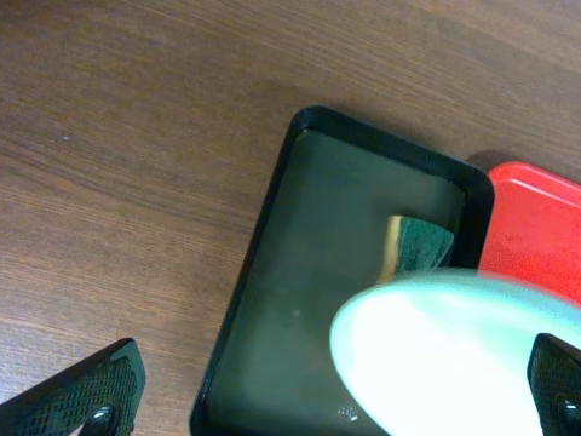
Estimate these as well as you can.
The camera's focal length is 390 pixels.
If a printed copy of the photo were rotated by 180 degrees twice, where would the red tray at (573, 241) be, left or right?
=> right
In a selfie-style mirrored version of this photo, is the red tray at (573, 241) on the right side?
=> no
